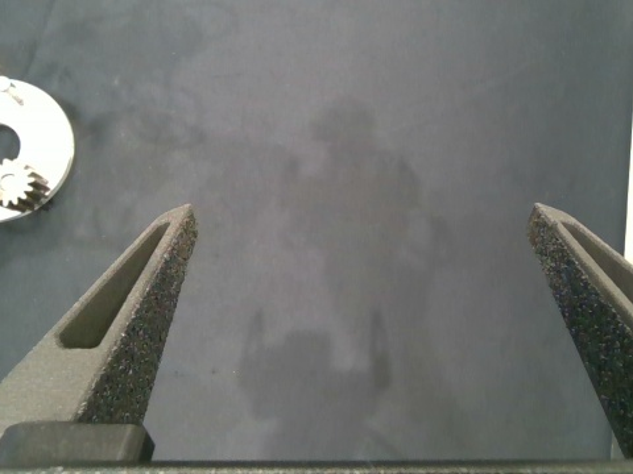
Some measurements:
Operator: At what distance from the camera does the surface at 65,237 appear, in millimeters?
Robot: 389
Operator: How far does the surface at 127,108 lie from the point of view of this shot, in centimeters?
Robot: 41.3
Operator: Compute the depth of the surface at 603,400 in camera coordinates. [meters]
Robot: 0.090
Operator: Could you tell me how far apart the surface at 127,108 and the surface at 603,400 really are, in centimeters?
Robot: 43.4
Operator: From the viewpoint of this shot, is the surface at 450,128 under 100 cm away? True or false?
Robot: true
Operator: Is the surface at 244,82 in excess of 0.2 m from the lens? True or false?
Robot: true
